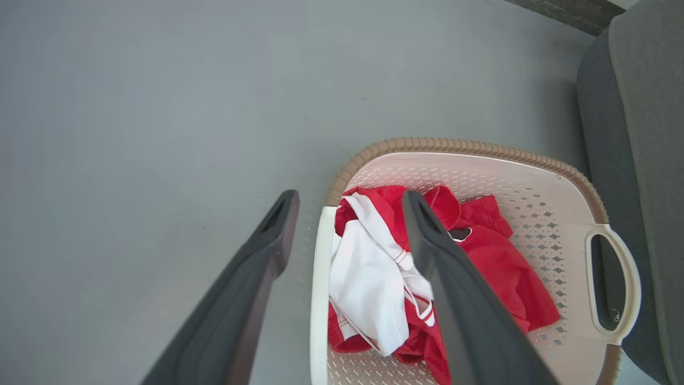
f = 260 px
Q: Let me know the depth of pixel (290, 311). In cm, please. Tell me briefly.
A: Estimated at 28.1cm.
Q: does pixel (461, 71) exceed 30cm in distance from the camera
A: yes
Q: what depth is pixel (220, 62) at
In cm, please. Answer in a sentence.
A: It's about 30.6cm away.
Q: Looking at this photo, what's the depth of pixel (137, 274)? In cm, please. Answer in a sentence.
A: I'd say 26.0cm.
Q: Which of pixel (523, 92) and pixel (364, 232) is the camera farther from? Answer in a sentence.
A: Pixel (523, 92) is more distant.
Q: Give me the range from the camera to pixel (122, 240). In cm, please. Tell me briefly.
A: Roughly 26.3cm.
